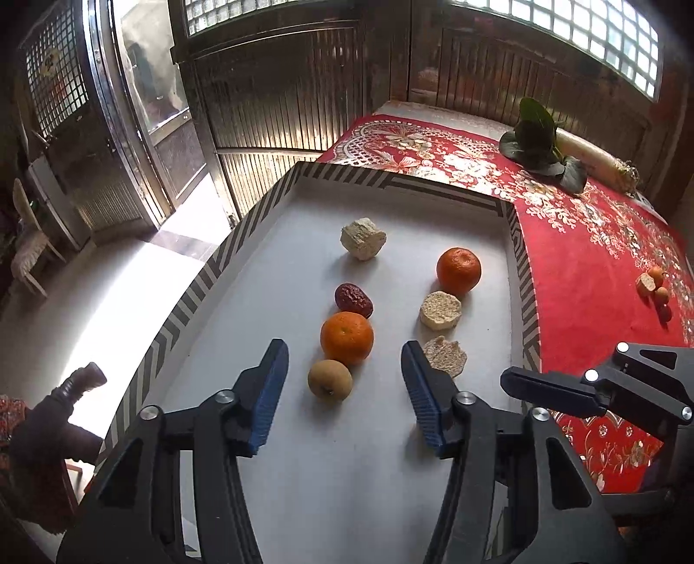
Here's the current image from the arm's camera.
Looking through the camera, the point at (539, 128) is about 28.6 cm away.
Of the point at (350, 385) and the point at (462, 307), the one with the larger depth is the point at (462, 307).
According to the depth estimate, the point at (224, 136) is 84.3 cm from the camera.
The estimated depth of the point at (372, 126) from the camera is 40.3 cm.
